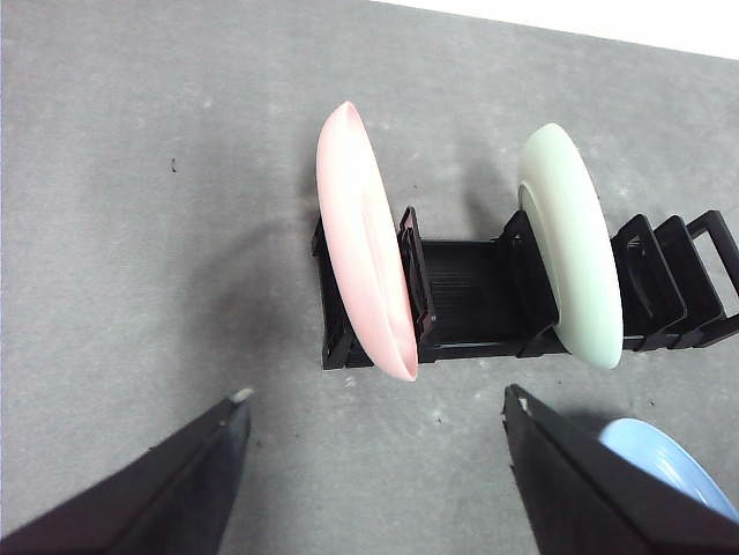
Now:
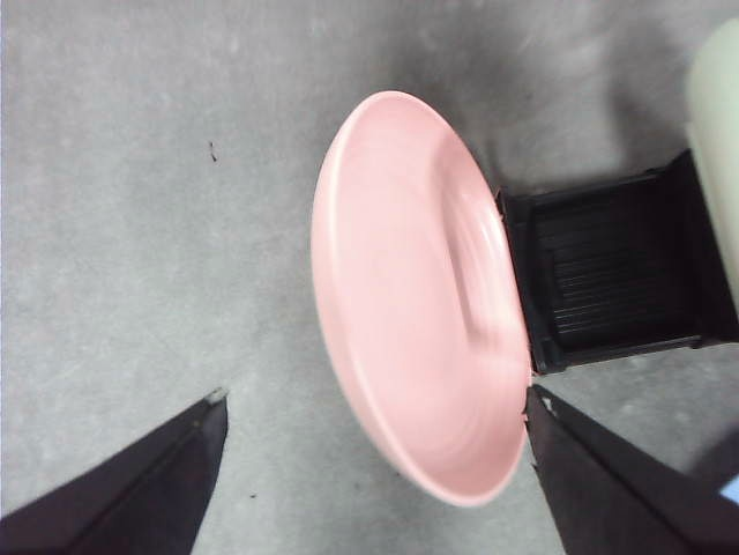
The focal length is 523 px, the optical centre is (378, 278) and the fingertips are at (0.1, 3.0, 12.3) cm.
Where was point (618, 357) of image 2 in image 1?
[470, 357]
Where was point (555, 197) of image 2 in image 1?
[433, 242]
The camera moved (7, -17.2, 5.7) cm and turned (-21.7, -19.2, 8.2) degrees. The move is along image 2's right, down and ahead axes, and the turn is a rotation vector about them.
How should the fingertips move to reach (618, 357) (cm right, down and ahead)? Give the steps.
In image 1: (470, 357)
Lens distortion: small
Corrected for the turn = (470, 357) rotated by (21.7, 19.2, -8.2) degrees = (673, 121)
Shift in y = 121 - 357 = -236 px
Pixels from centre = 121 - 278 = -157 px
Depth = (focal length × move down - pixels from centre × move ahead) / shift = (523 × (-17.2) - (-157) × 5.7) / (-236) = (-8995.6 - (-894.9)) / (-236) = -8100.7 / (-236) = 34.3 cm
Right of the camera = (x - centre x) × depth / focal length = (618 - 378) × 34.3 / 523 = 15.7 cm
Down from the camera = (y - centre y) × depth / focal length = (357 - 278) × 34.3 / 523 = 5.2 cm
From the fingertips = (right, down, depth) - fingertips = (15.7, 5.2, 34.3) - (0.1, 3.0, 12.3) = (15.6, 2.2, 22.0) cm
Between the fingers? no
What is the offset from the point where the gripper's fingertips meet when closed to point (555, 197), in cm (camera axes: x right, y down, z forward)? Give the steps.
In image 1: (433, 242)
Lens distortion: small
Corrected for the turn = (433, 242) rotated by (21.7, 19.2, -8.2) degrees = (621, -15)
Shift in y = -15 - 197 = -212 px
Pixels from centre = -15 - 278 = -293 px
Depth = (focal length × move down - pixels from centre × move ahead) / shift = (523 × (-17.2) - (-293) × 5.7) / (-212) = (-8995.6 - (-1670.1)) / (-212) = -7325.5 / (-212) = 34.6 cm
Right of the camera = (x - centre x) × depth / focal length = (555 - 378) × 34.6 / 523 = 11.7 cm
Down from the camera = (y - centre y) × depth / focal length = (197 - 278) × 34.6 / 523 = -5.4 cm
From the fingertips = (right, down, depth) - fingertips = (11.7, -5.4, 34.6) - (0.1, 3.0, 12.3) = (11.6, -8.4, 22.3) cm
Between the fingers? no
